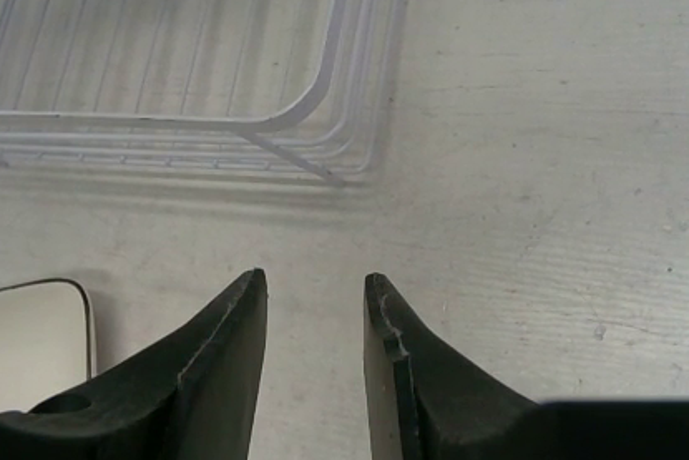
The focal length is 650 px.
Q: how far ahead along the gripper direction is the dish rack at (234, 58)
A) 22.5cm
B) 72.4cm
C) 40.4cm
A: A
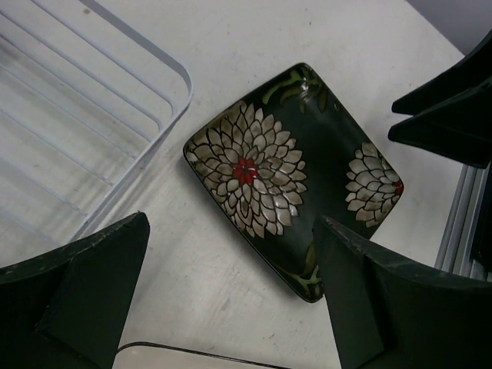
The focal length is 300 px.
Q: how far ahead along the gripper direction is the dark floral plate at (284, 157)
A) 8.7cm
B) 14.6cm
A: B
